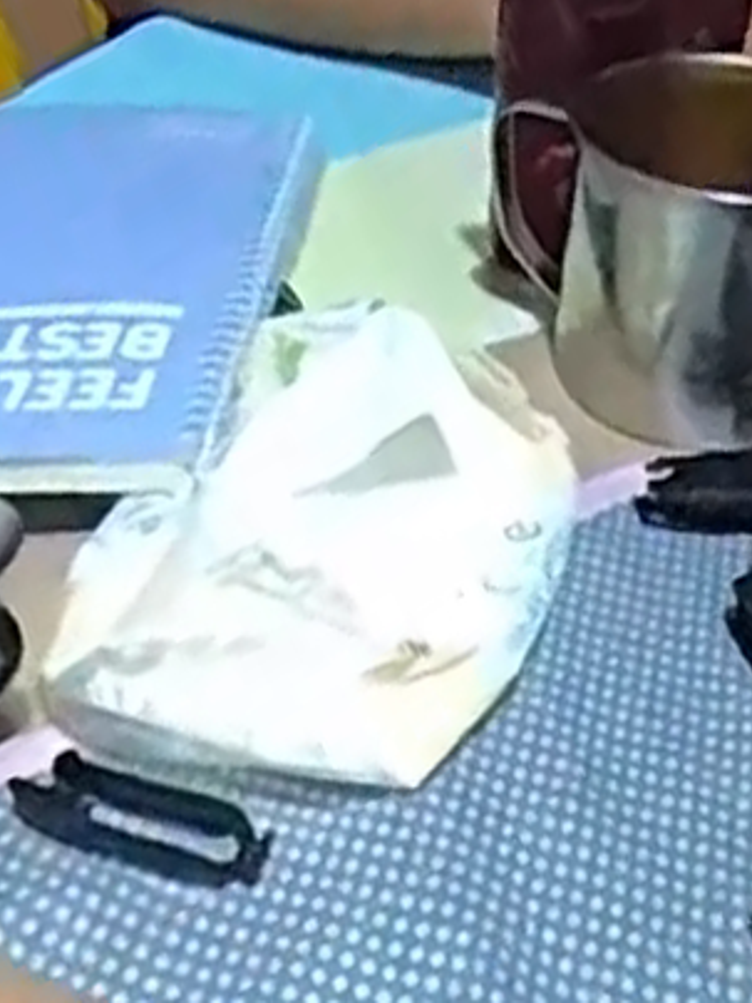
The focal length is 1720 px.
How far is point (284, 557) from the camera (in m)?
0.40
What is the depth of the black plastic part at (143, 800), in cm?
37.3
